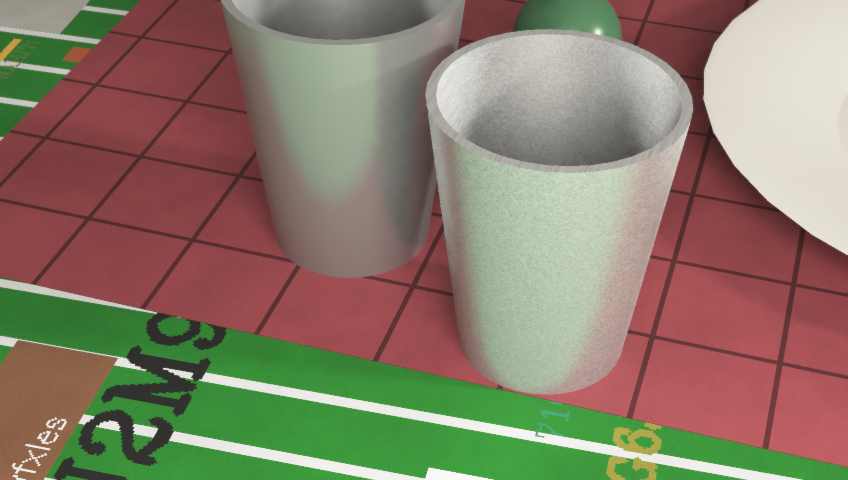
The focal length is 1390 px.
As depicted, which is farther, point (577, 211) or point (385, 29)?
point (385, 29)

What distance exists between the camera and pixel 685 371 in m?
0.428

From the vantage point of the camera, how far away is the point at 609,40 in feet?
1.340

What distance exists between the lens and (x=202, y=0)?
0.612 meters

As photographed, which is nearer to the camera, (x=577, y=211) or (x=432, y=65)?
(x=577, y=211)

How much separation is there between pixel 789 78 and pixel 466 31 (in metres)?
0.136

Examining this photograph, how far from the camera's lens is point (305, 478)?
0.393m

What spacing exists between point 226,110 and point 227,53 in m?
0.044

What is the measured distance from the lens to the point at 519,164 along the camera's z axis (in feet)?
1.176

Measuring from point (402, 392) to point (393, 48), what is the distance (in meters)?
0.103

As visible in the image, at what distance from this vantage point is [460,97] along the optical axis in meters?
0.406

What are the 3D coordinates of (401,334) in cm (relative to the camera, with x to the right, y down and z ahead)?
(-0.7, 3.0, 44.1)

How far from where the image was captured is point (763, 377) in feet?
1.398

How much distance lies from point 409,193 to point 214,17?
7.65 inches

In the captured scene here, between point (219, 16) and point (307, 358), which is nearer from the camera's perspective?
point (307, 358)

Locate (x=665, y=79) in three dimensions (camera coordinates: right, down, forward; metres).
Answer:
(0.069, -0.046, 0.395)

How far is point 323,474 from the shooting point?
0.394 meters
